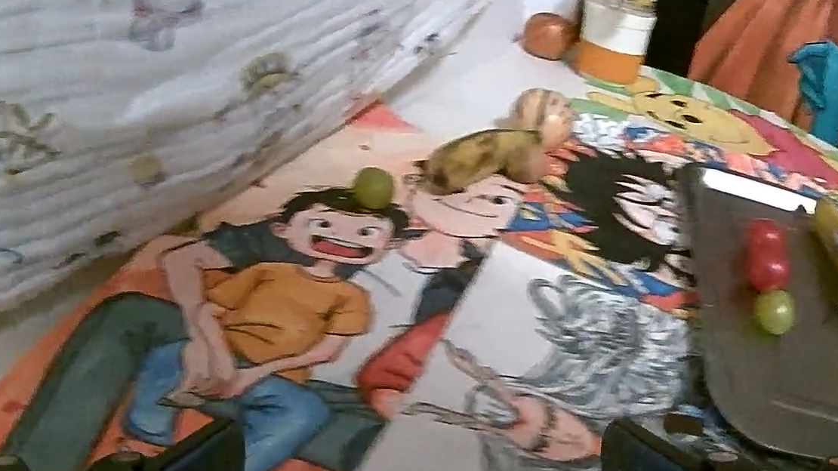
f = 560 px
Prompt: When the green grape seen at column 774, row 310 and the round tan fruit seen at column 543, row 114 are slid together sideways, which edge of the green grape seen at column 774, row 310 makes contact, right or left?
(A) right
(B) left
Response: B

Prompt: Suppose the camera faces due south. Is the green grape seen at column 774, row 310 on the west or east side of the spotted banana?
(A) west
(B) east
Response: A

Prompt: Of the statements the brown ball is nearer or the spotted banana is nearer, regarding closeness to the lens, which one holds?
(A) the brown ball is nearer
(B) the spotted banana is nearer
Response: B

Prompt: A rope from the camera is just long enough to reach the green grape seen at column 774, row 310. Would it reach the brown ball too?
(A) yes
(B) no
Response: B

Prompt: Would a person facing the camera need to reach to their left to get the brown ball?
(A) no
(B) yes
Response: B

